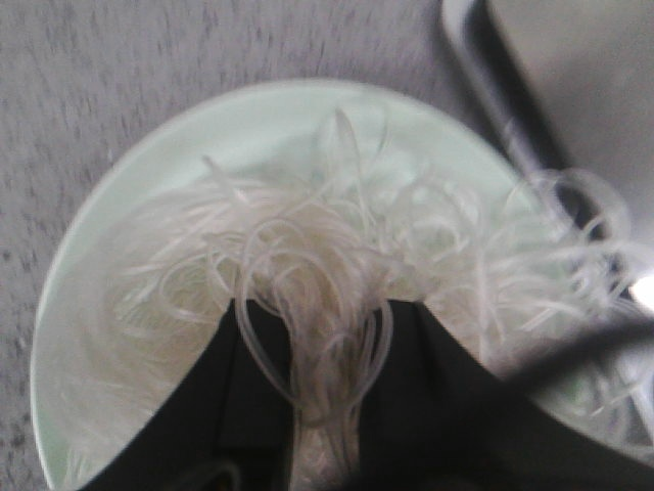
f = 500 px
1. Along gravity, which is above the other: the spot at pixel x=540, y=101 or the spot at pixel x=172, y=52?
spot at pixel x=540, y=101
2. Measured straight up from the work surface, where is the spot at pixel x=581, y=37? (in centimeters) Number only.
4
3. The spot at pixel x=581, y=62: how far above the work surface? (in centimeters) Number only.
4
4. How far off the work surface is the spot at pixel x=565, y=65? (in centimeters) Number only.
4
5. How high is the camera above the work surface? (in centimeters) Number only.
20
